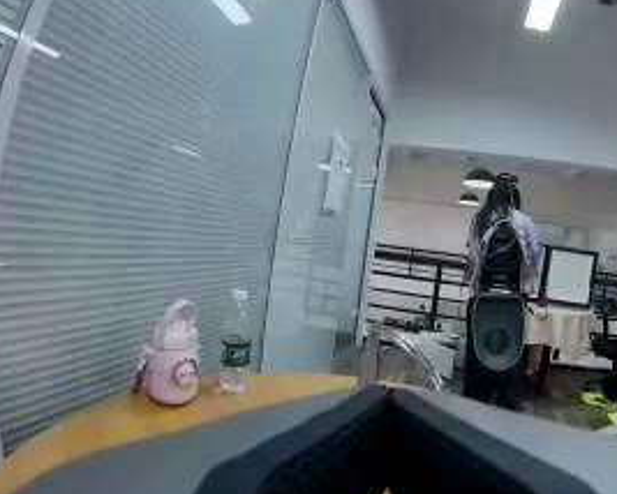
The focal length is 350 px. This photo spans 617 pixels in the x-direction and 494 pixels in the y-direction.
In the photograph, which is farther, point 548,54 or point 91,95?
point 548,54

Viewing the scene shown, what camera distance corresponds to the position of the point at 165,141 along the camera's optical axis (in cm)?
85.4

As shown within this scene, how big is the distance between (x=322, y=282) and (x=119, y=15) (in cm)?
178.7

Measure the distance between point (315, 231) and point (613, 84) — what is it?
146.59 inches

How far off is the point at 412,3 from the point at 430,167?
7.108ft

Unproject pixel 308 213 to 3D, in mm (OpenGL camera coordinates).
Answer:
(-3, 174, -1814)

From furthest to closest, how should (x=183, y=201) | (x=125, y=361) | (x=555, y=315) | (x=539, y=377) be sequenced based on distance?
(x=539, y=377) → (x=555, y=315) → (x=183, y=201) → (x=125, y=361)

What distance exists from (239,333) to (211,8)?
0.87 m

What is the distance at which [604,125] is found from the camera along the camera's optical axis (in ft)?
8.91

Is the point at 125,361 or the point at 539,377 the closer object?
the point at 125,361

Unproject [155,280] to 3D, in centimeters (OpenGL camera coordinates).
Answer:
(-39.7, -8.8, -90.5)

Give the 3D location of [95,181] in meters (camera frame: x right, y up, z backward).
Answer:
(-0.447, 0.129, -0.694)

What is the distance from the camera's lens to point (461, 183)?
4.36 meters

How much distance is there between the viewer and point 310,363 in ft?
7.21

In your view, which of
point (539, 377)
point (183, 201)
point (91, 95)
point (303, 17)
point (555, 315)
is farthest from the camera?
point (539, 377)

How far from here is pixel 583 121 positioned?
2.80m

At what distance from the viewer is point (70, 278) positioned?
67.4cm

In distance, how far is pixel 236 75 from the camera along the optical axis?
105.3 cm

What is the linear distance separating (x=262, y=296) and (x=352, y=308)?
1832 millimetres

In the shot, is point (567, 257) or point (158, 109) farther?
point (567, 257)

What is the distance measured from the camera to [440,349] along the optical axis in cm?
289.7

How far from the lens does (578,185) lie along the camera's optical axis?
3841mm

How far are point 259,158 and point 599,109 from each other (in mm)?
3734
